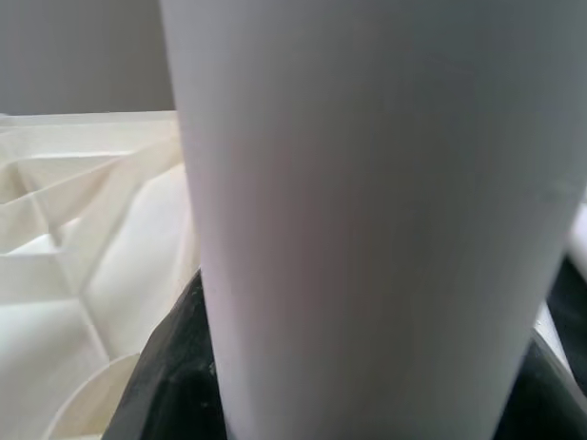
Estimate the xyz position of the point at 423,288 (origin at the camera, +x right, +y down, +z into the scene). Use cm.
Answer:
(1.8, 0.9, 5.3)

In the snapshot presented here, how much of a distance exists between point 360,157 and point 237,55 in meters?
0.019

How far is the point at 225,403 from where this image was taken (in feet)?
0.208

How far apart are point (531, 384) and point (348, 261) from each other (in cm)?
4.0

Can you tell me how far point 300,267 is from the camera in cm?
5.2

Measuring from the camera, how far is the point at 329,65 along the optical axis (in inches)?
1.68

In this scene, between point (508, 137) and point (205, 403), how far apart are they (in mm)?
58

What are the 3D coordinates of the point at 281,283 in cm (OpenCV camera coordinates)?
(-0.2, 0.9, 5.4)

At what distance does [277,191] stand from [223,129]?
1.1 cm

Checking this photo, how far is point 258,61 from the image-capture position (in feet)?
0.146

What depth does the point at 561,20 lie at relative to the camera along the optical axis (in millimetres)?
41

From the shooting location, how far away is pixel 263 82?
45 mm

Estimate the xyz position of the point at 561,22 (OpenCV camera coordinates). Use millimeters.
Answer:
(29, -21, 41)

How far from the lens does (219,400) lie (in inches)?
2.48

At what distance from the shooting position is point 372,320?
55mm

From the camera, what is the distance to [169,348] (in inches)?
2.43
